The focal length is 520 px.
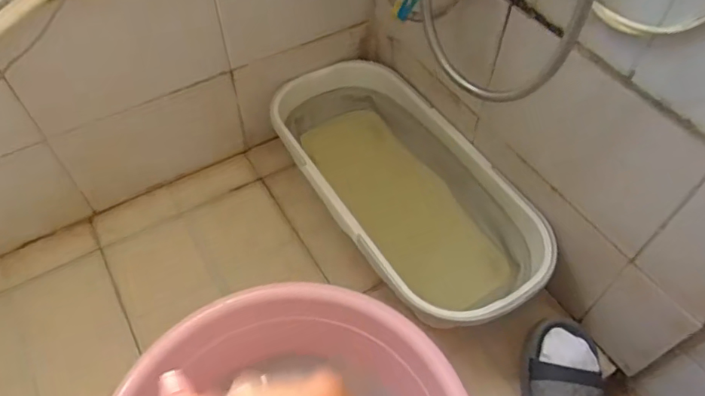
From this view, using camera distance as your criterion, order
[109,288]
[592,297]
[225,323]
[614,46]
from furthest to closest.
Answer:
[109,288], [592,297], [225,323], [614,46]

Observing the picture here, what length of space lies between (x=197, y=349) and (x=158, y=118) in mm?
421

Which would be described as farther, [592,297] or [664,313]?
[592,297]

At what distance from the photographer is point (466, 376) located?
800 millimetres

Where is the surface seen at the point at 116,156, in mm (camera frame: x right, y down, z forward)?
(-392, -68, 869)

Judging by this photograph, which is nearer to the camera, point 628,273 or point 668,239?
point 668,239

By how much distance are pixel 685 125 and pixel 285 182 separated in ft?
2.068

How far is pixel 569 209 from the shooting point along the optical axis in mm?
711

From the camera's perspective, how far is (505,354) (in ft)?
2.525

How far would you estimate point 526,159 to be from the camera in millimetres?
745

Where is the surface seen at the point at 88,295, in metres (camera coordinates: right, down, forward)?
(-0.420, 0.155, 0.833)

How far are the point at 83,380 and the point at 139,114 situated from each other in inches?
16.36

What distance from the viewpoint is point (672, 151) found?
536 mm

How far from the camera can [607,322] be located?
74.8 cm

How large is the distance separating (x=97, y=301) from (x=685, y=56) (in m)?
0.860

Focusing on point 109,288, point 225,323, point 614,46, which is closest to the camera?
point 614,46

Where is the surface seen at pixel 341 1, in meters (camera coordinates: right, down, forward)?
(-0.018, -0.329, 0.875)

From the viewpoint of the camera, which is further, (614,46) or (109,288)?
(109,288)

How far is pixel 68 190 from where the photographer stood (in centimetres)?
85.1

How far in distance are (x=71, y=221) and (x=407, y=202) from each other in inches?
22.60

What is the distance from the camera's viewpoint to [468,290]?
820mm

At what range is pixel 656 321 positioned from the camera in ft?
2.200

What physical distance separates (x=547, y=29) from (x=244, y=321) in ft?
1.667
